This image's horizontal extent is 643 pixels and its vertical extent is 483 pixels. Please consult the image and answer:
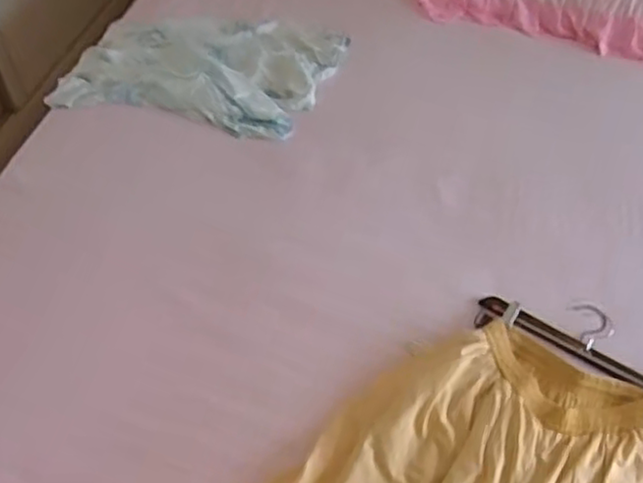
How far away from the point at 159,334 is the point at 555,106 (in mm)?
1031

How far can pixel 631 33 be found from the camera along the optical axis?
149.6 cm

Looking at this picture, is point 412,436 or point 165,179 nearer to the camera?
point 412,436

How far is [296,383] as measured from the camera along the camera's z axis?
0.986 meters

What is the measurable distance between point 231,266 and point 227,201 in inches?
6.08

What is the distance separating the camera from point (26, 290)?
1083 millimetres

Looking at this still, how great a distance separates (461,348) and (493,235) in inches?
9.33

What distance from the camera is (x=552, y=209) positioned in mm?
1191

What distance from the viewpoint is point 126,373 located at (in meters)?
0.989

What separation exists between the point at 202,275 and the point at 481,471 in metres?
0.487

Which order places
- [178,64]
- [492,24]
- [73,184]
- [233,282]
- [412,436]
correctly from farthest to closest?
[492,24] > [178,64] > [73,184] > [233,282] > [412,436]

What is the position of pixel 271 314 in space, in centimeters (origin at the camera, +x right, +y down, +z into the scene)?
(-7.3, 10.8, 103.7)

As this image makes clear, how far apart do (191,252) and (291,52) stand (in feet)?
1.869

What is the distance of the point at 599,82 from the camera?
1518mm

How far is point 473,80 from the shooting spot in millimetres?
1630

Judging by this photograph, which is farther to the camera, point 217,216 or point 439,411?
point 217,216

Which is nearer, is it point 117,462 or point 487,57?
point 117,462

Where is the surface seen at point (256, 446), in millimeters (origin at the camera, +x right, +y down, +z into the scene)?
(-88, 277, 947)

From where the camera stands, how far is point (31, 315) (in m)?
1.063

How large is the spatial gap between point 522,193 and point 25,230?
0.835m

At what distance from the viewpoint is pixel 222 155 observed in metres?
1.292

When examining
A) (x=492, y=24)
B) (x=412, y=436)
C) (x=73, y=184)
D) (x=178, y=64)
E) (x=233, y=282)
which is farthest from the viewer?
(x=492, y=24)

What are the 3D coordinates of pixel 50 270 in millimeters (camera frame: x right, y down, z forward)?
(-420, 44, 1091)
